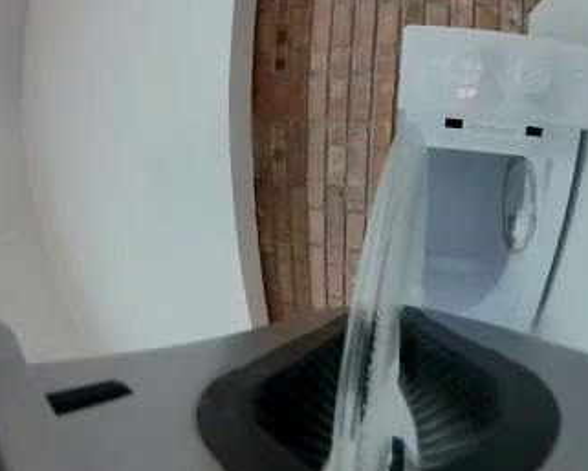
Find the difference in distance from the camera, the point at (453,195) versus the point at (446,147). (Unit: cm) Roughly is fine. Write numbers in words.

twenty-two centimetres

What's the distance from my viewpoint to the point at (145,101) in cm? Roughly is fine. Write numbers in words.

seventy-three centimetres

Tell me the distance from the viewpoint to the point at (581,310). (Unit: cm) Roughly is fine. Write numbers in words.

twenty-three centimetres

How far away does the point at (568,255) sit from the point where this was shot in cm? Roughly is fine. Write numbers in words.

twenty-six centimetres

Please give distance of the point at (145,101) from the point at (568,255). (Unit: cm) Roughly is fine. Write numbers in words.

one hundred two centimetres

